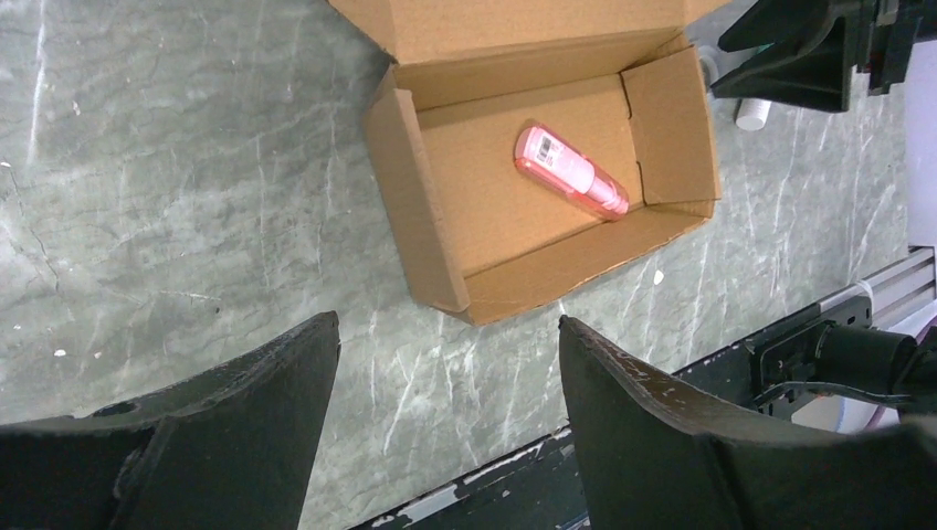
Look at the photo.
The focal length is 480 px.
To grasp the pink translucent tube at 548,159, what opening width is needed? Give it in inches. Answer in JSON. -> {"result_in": 0.9}
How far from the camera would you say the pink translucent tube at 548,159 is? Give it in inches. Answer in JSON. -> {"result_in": 10.1}
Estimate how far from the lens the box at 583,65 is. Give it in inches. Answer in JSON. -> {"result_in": 10.2}
